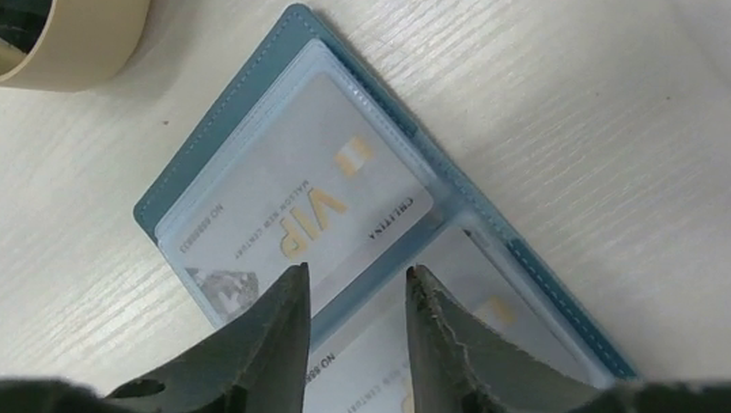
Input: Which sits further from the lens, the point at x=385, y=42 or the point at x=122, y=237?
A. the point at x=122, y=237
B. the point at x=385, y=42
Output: A
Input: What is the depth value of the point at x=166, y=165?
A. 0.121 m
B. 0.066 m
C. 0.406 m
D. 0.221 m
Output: D
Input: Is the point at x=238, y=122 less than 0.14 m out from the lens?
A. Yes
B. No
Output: B
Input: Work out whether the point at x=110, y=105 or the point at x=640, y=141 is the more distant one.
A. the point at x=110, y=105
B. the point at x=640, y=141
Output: A
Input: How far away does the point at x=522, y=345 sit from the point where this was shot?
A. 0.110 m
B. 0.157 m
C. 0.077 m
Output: B
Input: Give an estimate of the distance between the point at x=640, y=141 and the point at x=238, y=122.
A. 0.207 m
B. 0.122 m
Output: B
